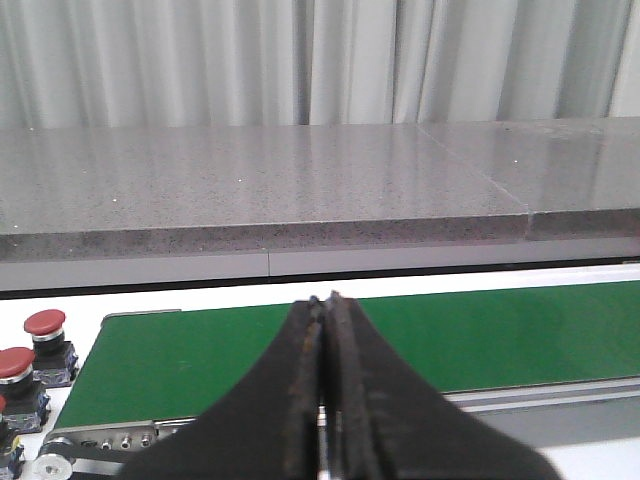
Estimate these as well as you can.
Quick one: depth of point <301, 462>? No need to be exact. Spell it out. sixty-one millimetres
Find the distance between point <95, 271> and the camera. No need to be exact. Spell it out. six hundred seventy millimetres
Going by depth from the camera, is point <508, 171> the nearer one relative to point <600, 322>? no
dist point <301, 462> to point <508, 171>? No need to be exact. Spell it out. eight hundred eighty-three millimetres
Between point <95, 271> and point <109, 450>, what's the distance? No need to be exact. Spell it out. three hundred fifty-seven millimetres
Given point <43, 37> and point <109, 450>, return the one farther from the camera. point <43, 37>
Estimate the distance between the camera and point <208, 228>. No need to be exact. Spell it out. six hundred fifty-five millimetres
